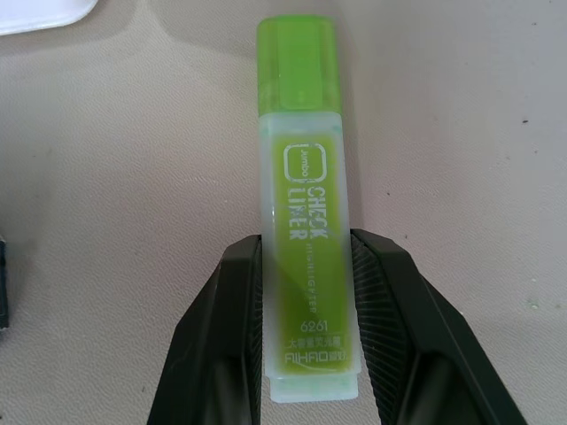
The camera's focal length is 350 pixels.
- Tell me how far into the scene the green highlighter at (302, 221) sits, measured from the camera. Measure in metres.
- Roughly 0.090 m.
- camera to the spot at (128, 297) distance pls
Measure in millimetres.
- Roughly 100 mm.
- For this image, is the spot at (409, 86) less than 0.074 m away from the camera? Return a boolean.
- False
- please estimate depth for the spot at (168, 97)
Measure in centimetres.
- Roughly 11.3 cm.
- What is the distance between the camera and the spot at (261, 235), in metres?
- Roughly 0.092 m.
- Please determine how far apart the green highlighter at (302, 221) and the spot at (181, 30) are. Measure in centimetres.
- Roughly 8.0 cm.
